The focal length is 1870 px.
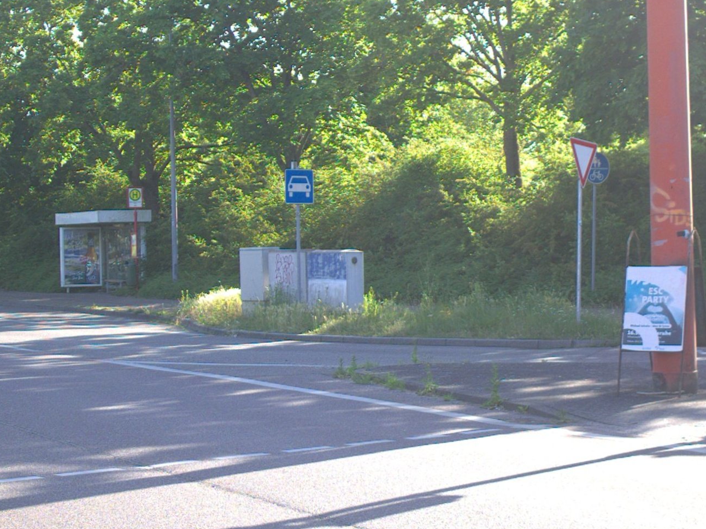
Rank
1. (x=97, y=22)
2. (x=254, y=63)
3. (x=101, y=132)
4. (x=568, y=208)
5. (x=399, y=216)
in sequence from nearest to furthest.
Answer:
(x=568, y=208) < (x=399, y=216) < (x=254, y=63) < (x=97, y=22) < (x=101, y=132)

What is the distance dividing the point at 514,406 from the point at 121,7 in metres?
40.4

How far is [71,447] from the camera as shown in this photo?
46.0 ft

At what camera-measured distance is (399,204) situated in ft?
141

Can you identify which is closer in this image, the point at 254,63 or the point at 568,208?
the point at 568,208

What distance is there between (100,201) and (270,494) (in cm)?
5138

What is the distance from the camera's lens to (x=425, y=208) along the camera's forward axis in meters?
41.6

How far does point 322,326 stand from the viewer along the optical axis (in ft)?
102

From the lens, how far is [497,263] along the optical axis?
37776 mm

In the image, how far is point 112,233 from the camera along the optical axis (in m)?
59.1

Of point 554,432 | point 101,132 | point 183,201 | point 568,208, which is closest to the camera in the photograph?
point 554,432

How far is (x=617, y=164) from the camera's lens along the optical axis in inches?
1384

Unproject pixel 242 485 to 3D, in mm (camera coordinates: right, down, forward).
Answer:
(-696, 1388, 11840)

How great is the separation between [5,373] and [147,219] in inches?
1492

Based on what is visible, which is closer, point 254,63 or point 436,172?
point 436,172

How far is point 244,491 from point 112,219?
48181 mm

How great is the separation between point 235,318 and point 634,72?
331 inches

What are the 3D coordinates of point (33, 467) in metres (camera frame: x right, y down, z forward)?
(-2.20, 1.39, 12.82)

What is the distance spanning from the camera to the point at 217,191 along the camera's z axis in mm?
54556

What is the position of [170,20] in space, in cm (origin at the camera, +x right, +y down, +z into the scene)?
(-459, -610, 4689)

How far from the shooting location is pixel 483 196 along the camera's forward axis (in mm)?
40781

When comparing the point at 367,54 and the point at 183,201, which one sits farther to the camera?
the point at 183,201

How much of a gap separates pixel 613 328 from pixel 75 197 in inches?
1540
